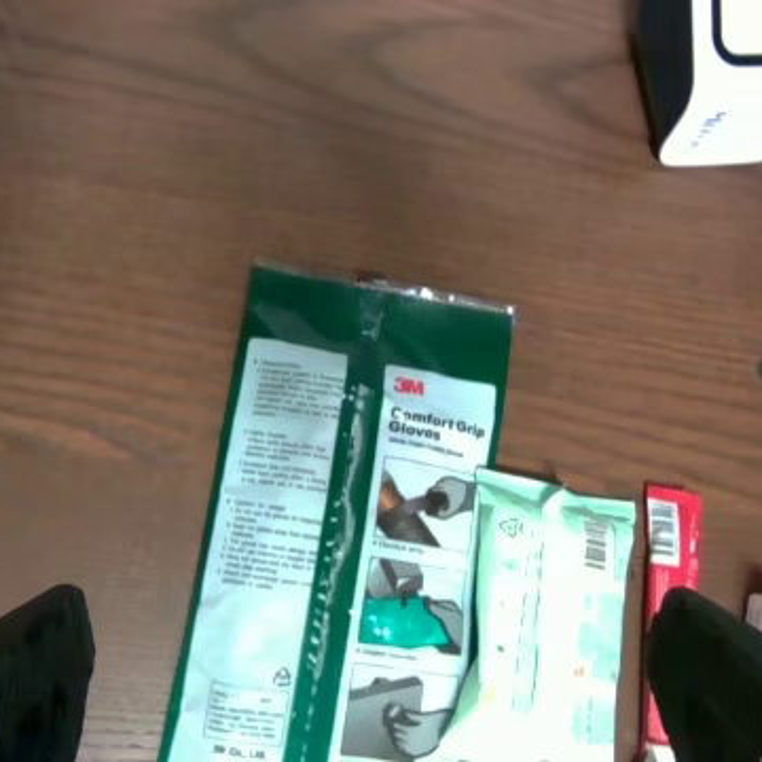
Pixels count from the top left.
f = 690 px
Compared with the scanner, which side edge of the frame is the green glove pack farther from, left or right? Right.
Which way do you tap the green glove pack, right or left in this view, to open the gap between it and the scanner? Left.
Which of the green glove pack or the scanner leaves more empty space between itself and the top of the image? The green glove pack.
